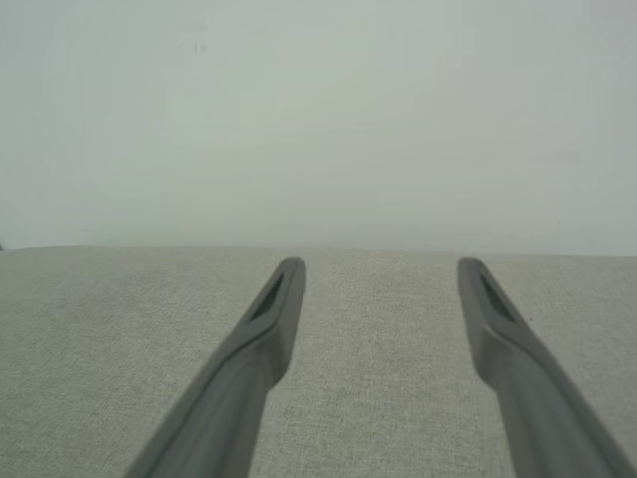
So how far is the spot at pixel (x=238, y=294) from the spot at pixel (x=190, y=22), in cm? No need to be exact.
Somewhere around 45 centimeters.

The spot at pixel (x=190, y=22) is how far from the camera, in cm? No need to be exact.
The camera is 61 centimeters from the spot at pixel (x=190, y=22).

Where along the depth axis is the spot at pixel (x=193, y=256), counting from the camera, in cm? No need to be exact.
The depth is 52 centimeters.

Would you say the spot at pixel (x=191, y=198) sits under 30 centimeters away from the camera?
No

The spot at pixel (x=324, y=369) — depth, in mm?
Roughly 284 millimeters.

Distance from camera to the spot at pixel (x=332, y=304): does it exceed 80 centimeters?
No

